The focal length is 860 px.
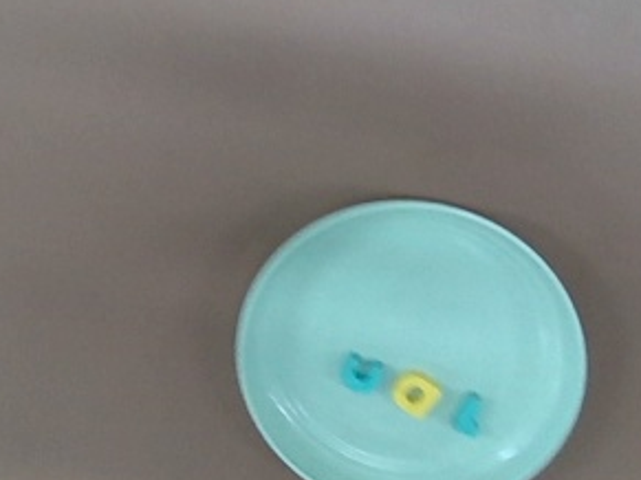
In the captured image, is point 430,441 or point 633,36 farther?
point 430,441

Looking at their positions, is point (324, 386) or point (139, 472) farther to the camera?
point (139, 472)

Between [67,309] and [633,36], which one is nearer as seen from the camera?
[633,36]

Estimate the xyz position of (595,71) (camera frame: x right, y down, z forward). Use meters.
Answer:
(0.147, -0.090, 0.449)

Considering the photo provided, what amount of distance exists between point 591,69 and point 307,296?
204 mm

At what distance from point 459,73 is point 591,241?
121 millimetres

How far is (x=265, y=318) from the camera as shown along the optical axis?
1.655 feet

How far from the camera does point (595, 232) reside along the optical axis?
47.8cm

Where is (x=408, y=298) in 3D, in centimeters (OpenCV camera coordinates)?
(5.2, 3.3, 50.0)

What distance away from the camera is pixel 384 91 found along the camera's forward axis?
1.533ft

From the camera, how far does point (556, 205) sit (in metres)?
0.476

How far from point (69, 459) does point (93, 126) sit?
0.229 metres

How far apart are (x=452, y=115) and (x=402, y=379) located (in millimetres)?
159

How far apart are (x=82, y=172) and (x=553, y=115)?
27.3cm

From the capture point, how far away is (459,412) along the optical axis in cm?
51.5

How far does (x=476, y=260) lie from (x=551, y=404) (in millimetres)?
95

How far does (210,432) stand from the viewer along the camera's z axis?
55.5 cm

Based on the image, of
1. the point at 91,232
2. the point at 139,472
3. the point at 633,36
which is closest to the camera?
the point at 633,36

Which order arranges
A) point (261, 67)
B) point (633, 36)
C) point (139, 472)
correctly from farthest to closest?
1. point (139, 472)
2. point (261, 67)
3. point (633, 36)

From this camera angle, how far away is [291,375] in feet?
1.712

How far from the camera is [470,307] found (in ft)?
1.628

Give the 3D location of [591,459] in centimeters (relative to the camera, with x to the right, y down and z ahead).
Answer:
(16.5, 13.3, 52.5)

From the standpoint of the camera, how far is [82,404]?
560 millimetres
